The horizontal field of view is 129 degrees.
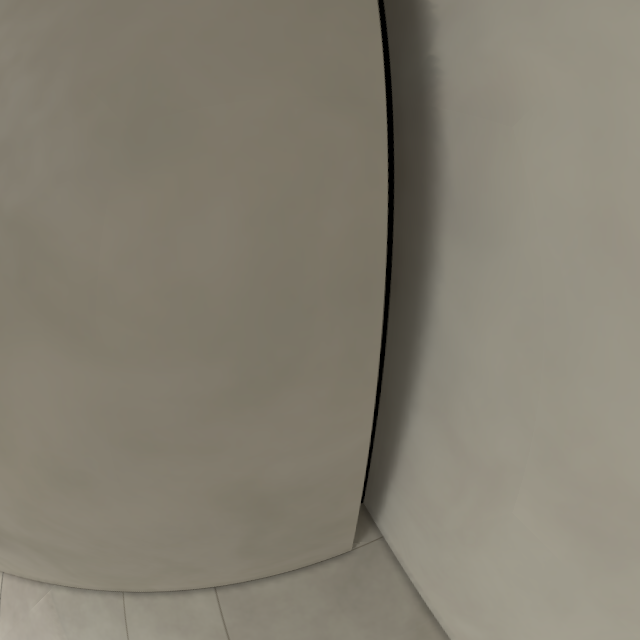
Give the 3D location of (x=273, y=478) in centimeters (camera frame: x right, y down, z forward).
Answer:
(-9.1, 31.0, 49.4)

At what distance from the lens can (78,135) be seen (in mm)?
174

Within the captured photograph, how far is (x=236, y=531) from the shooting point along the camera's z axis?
21.73 inches

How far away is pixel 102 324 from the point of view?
270 millimetres

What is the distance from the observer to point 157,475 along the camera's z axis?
39.2 centimetres

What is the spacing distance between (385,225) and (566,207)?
0.786 feet

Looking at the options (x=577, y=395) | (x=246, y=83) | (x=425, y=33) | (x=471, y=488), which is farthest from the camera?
(x=471, y=488)

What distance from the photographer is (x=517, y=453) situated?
0.351 metres

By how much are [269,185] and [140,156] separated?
145 millimetres

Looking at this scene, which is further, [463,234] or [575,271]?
[463,234]

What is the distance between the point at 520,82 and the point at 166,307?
53.2 cm

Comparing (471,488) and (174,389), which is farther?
(471,488)

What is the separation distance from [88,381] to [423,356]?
23.76 inches

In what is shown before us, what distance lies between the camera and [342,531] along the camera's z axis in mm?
758

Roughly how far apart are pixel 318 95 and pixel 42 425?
605 millimetres

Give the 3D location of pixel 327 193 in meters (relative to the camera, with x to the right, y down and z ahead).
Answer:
(0.009, -0.147, 0.308)

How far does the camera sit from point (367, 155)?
0.993ft

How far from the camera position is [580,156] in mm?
185

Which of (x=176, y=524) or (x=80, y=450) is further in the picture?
(x=176, y=524)

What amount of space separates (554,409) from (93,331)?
607 mm

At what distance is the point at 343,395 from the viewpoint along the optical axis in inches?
17.96

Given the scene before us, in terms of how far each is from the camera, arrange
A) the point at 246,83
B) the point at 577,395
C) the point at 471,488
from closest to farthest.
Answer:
the point at 246,83 → the point at 577,395 → the point at 471,488

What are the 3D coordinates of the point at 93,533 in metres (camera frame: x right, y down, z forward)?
(-0.564, 0.532, 0.402)
